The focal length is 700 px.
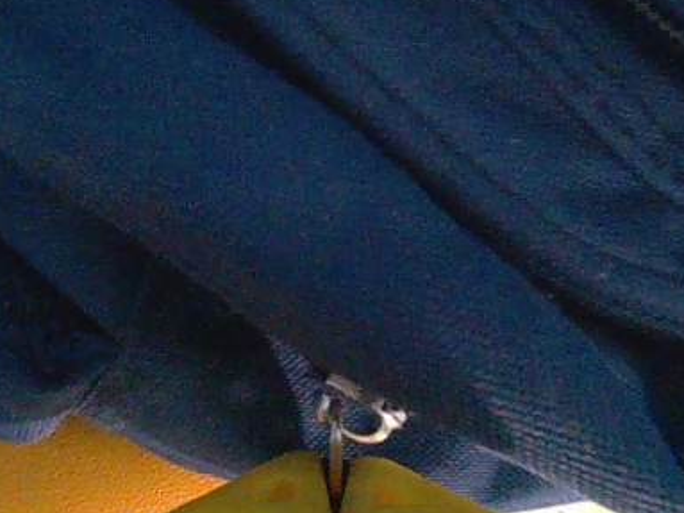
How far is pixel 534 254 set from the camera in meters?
0.105

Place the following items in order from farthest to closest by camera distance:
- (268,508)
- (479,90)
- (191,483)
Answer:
(191,483) → (479,90) → (268,508)

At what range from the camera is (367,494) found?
3.13 inches

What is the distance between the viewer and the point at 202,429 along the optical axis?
0.377ft

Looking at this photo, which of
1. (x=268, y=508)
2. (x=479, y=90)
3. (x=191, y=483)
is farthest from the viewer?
(x=191, y=483)

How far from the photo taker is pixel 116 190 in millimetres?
90

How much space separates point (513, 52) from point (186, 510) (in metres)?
0.075

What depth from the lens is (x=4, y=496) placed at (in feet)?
0.404

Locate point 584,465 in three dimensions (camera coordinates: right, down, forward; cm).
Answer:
(3.2, 2.8, 9.3)

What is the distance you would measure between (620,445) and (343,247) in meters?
0.045

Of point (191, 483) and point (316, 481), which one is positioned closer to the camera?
point (316, 481)

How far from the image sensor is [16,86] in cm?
8.8

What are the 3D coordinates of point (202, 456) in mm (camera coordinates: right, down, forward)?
(-24, 34, 117)

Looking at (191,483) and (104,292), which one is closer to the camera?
(104,292)

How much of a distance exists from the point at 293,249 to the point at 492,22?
44 mm

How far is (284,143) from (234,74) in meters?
0.012

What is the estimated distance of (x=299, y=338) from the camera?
0.310ft

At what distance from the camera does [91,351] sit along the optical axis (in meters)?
0.110

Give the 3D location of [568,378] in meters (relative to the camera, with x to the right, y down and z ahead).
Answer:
(0.030, 0.016, 0.094)

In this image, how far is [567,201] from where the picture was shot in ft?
0.343

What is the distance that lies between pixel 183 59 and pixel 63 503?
84 millimetres

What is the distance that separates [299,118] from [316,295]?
0.080ft
